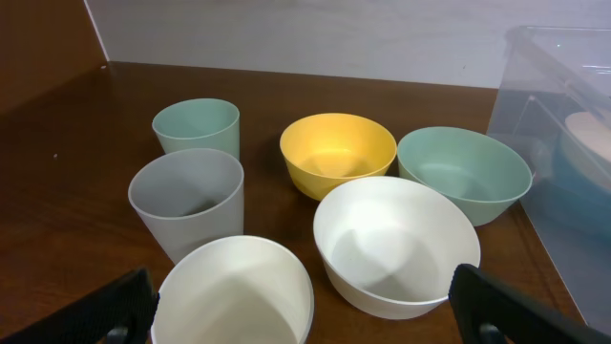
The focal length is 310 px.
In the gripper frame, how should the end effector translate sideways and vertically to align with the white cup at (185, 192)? left by 101 mm; down by 57 mm
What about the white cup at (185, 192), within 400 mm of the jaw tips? yes
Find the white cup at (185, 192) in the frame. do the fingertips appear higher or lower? lower
